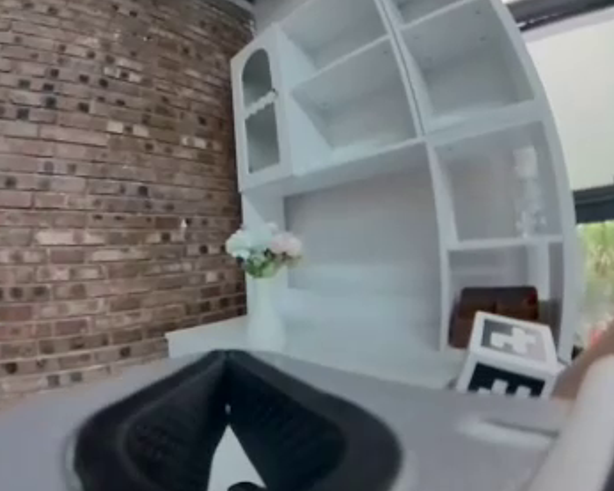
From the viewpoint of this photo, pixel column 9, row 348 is 43 centimeters away.
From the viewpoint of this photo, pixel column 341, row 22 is 86 centimeters away.
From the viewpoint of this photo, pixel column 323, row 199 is 110 centimeters away.
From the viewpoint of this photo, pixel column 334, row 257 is 109 centimeters away.
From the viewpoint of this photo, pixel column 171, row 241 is 88 centimeters away.
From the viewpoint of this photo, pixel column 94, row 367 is 64 centimeters away.
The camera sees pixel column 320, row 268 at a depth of 113 centimeters.
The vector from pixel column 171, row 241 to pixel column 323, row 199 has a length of 62 centimeters.
